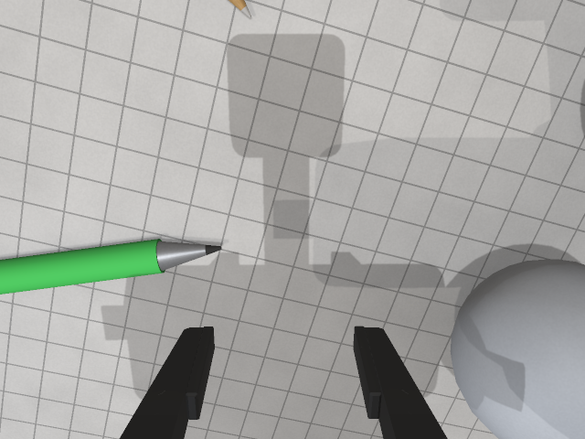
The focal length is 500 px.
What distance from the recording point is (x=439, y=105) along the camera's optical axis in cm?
17.1

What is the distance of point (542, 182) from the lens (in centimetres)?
18.3

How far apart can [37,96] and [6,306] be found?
8.4cm

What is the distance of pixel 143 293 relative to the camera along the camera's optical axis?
19.3 centimetres

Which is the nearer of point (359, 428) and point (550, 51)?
point (550, 51)

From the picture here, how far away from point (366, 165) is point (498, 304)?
2.52 inches

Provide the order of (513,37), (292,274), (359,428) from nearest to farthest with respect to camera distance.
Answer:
(513,37)
(292,274)
(359,428)

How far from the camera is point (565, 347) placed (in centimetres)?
14.1

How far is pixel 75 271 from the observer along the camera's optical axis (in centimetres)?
17.4

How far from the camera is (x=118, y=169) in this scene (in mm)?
175

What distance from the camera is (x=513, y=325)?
15.0 cm

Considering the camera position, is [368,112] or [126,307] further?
[126,307]

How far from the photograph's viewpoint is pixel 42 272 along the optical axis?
0.174 m

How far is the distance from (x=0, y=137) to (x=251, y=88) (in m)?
0.087

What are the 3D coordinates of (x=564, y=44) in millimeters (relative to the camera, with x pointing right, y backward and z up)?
(91, -165, 58)

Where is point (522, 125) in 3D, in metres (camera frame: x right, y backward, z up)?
(0.081, -0.175, 0.033)
